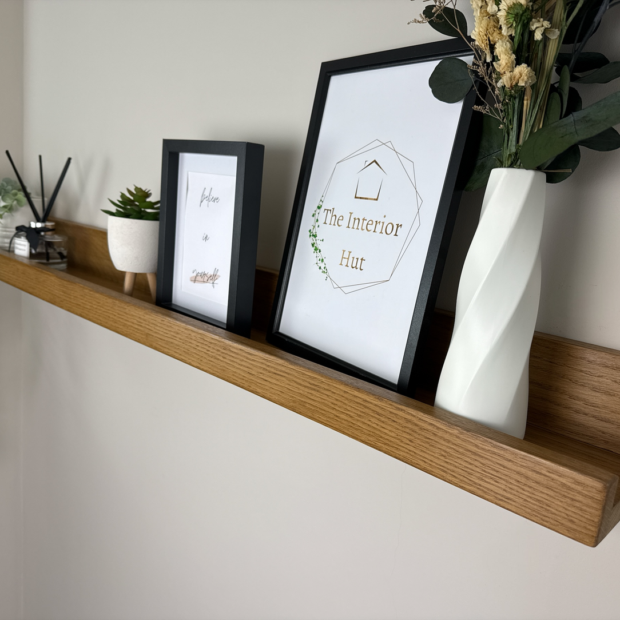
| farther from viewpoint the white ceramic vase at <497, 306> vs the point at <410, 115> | The point at <410, 115> |
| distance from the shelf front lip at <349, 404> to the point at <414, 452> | 10.4 cm |
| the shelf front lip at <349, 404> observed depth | 96.8 cm |
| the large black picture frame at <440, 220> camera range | 96.9 cm |
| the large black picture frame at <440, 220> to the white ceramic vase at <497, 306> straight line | 14.4 cm |
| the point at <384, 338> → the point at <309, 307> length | 16.0 cm |
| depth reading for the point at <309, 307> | 114.8 cm |
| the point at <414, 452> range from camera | 91.0 cm |
